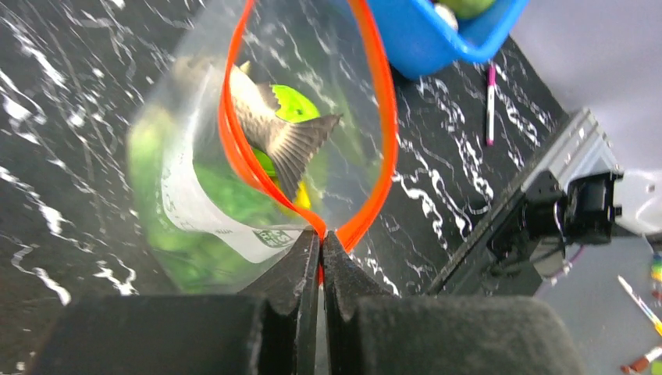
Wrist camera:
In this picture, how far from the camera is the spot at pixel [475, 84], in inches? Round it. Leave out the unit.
22
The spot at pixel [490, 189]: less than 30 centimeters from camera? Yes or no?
No
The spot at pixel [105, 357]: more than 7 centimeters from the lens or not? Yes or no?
No
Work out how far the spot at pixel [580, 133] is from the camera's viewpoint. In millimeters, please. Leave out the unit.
634
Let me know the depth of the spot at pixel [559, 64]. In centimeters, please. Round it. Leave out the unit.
62
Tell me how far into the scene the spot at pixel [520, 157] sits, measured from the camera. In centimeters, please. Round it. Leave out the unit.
56
